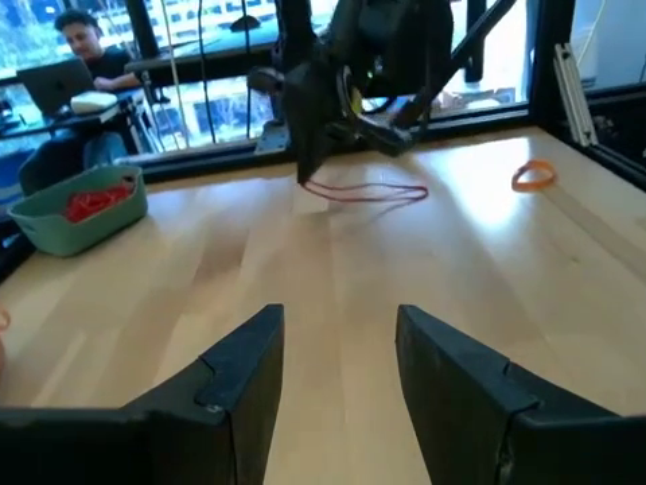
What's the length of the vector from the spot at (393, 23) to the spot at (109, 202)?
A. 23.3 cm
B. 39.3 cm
B
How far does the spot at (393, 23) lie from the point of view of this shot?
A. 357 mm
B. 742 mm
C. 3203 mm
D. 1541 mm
A
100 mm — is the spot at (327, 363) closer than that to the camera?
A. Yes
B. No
B
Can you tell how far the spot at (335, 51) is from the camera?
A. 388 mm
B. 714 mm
A
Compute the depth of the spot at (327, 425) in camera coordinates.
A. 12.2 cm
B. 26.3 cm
B
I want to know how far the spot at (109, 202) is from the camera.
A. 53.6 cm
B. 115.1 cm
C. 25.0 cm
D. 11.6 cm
A
